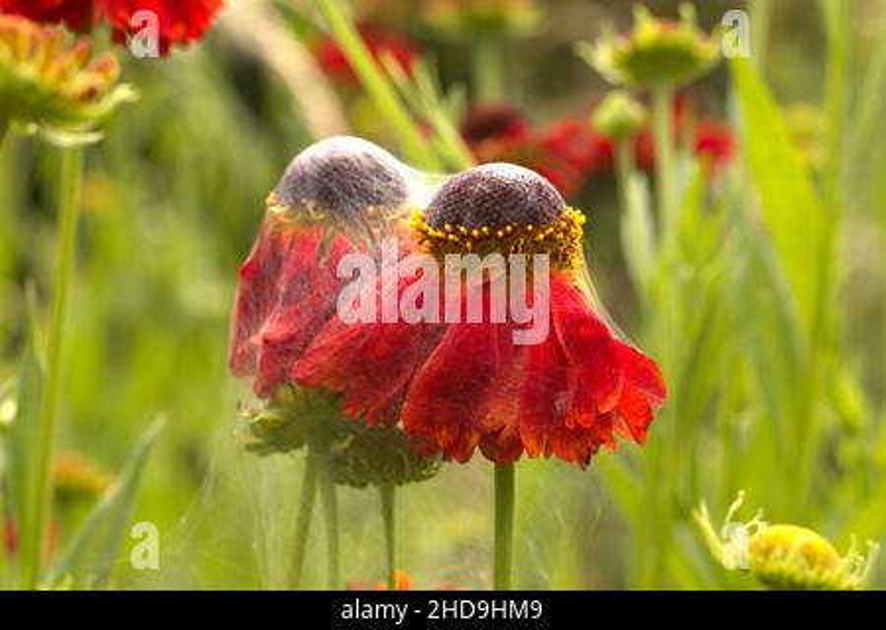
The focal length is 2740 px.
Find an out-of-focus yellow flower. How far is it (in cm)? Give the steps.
Location: (784, 554)
Edges: (701, 530), (867, 575)
Apparent span = √((867 - 701)² + (575 - 530)²) = 172 px
Actual span ≈ 2.3 cm
Distance = focal length · actual span / apparent span = 2740 · 2.3 / 172 = 36.6 cm
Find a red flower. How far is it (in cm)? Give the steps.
Location: (489, 357)
Edges: (331, 321), (658, 373)
Apparent span = √((658 - 331)² + (373 - 321)²) = 331 px
Actual span ≈ 4.0 cm
Distance = focal length · actual span / apparent span = 2740 · 4.0 / 331 = 33.1 cm
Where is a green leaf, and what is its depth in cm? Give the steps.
Location: (782, 191)
Edges: (743, 60), (812, 329)
Apparent span = √((812 - 743)² + (329 - 60)²) = 278 px
Actual span ≈ 5.0 cm
Distance = focal length · actual span / apparent span = 2740 · 5.0 / 278 = 49.3 cm
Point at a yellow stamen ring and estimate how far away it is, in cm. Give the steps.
Location: (506, 239)
Edges: (416, 237), (579, 241)
Apparent span = √((579 - 416)² + (241 - 237)²) = 163 px
Actual span ≈ 2.0 cm
Distance = focal length · actual span / apparent span = 2740 · 2.0 / 163 = 33.6 cm
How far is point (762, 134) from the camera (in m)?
0.490
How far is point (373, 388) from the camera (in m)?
0.331
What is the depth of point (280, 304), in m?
0.344
